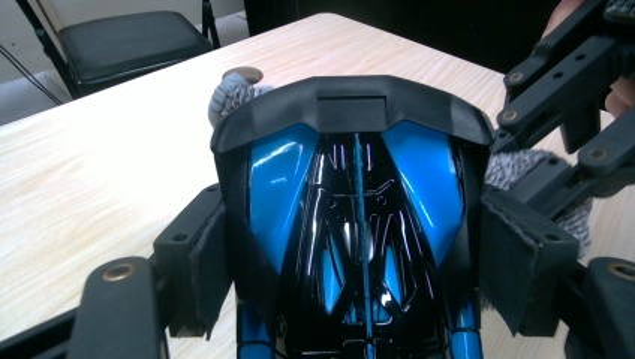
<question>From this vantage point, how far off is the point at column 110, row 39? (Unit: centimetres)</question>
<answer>approx. 95.7 centimetres</answer>
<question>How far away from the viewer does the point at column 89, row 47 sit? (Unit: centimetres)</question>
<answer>approx. 92.0 centimetres</answer>
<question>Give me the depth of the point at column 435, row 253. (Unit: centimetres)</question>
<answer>approx. 7.6 centimetres</answer>
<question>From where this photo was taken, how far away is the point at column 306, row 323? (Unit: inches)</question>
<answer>approx. 2.9 inches</answer>
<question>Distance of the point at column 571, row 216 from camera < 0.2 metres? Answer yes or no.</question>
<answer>yes</answer>
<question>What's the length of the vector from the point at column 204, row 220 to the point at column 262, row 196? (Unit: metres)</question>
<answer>approx. 0.015 metres</answer>
